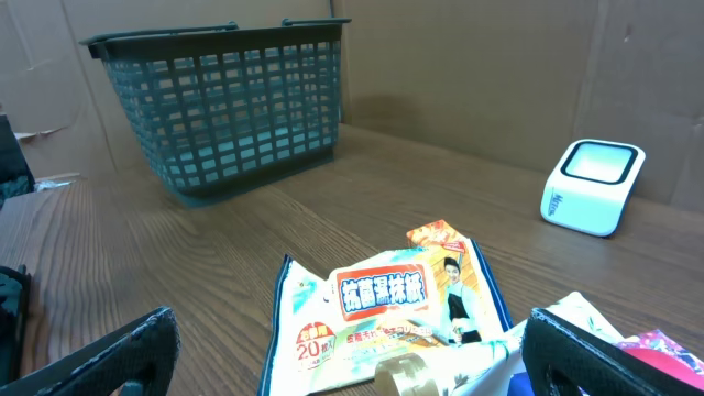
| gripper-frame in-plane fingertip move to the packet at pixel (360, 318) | right by 9 mm; down by 149 mm |
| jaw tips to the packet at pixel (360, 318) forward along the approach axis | 161 mm |
